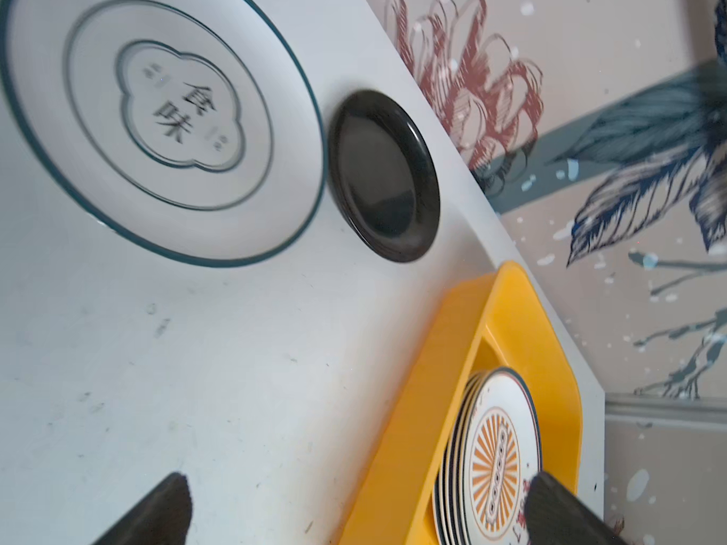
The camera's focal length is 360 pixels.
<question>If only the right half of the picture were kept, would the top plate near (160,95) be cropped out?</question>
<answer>Yes.</answer>
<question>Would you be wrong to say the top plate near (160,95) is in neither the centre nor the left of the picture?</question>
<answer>Yes.</answer>
